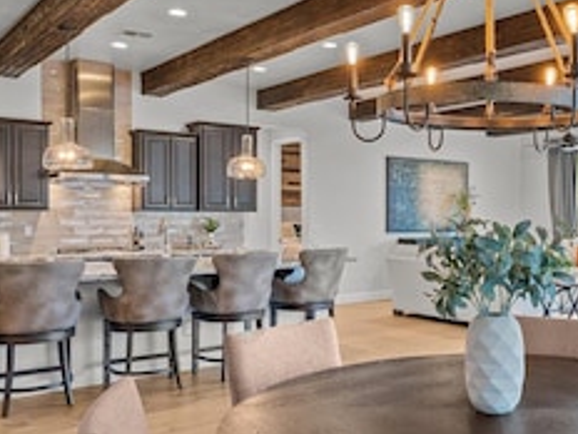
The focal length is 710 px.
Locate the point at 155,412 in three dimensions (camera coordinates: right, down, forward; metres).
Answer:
(-0.79, 1.24, 4.76)

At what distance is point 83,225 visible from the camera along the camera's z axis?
798 cm

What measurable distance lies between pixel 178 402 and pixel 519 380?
11.8 ft

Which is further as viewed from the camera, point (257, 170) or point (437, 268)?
point (257, 170)

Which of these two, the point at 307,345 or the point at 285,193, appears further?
the point at 285,193

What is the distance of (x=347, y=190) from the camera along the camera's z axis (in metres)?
10.2

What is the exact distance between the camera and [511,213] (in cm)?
1187

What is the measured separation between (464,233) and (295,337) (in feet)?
3.16

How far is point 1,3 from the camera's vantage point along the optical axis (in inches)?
229

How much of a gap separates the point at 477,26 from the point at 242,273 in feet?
9.16

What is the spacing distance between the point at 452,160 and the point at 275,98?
370cm

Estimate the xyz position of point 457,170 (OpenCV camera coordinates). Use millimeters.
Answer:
(2782, -749, 11254)

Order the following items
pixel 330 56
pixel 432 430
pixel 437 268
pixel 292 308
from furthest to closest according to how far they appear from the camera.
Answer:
1. pixel 330 56
2. pixel 292 308
3. pixel 437 268
4. pixel 432 430

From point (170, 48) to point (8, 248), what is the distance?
246 cm

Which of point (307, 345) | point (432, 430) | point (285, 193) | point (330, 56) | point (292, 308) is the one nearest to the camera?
point (432, 430)

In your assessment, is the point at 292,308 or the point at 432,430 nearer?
the point at 432,430

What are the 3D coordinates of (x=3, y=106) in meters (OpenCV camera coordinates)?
(-2.69, -1.09, 7.69)

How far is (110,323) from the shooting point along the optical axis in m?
5.09

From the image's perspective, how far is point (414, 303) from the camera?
331 inches

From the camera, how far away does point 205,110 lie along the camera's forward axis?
29.2 feet

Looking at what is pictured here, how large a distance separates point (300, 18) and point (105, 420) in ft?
13.4

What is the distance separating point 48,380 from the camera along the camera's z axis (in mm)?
5450

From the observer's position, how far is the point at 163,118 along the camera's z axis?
8623 millimetres
